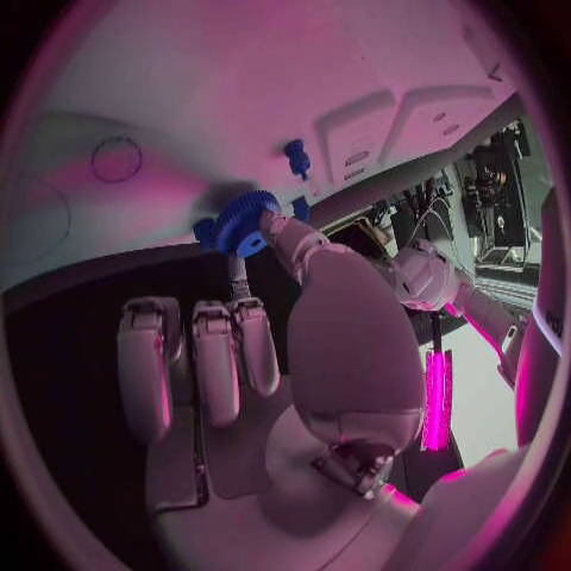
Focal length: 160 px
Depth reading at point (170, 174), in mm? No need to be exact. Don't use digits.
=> sixty-eight millimetres
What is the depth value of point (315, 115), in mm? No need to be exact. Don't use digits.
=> seventy-two millimetres
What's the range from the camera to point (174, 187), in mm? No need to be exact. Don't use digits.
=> seventy-eight millimetres
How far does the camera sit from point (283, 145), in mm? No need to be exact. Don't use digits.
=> ninety-one millimetres
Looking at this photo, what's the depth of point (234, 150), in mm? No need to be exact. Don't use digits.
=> seventy-eight millimetres
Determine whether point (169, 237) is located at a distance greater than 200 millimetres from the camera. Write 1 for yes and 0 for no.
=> 0
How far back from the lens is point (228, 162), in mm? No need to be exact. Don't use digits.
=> eighty-five millimetres
